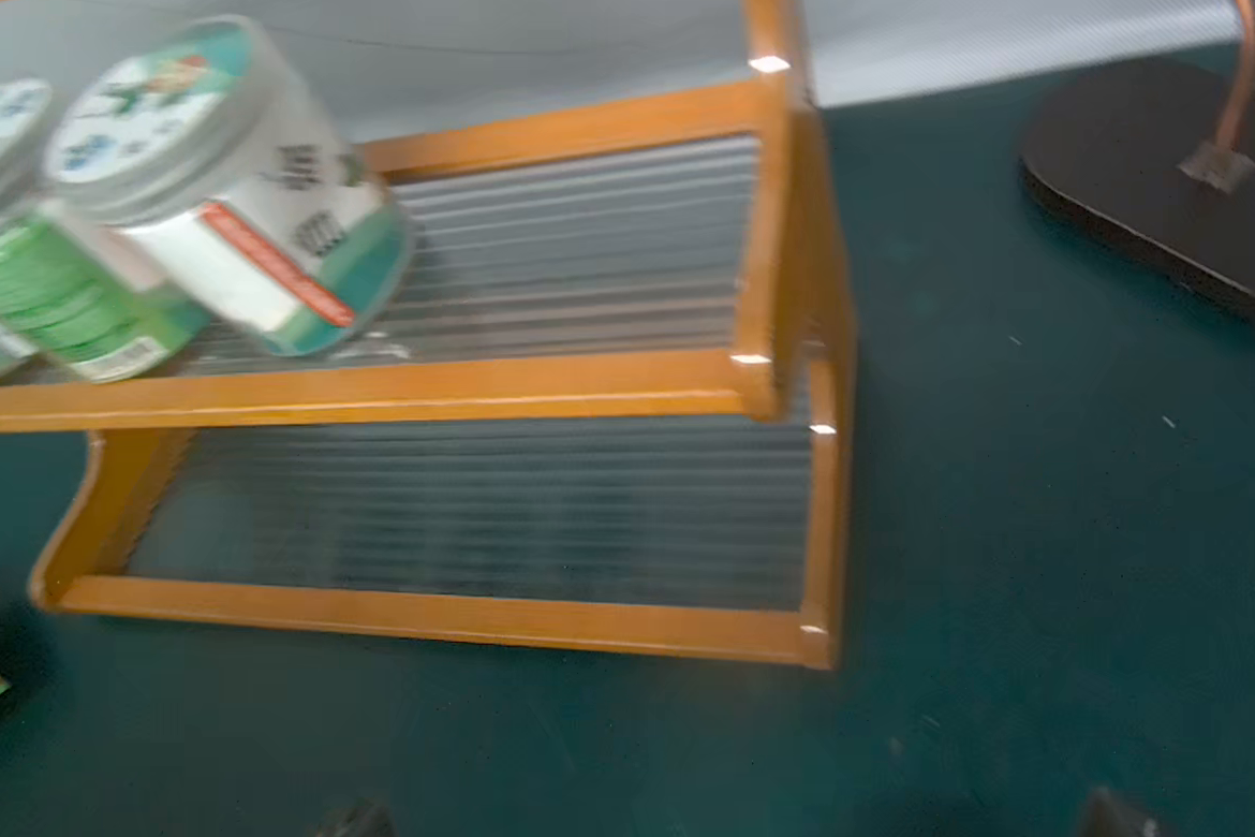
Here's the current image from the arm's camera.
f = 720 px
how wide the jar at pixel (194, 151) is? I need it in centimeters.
~7.7 centimeters

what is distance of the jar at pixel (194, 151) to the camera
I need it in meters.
~0.229 meters

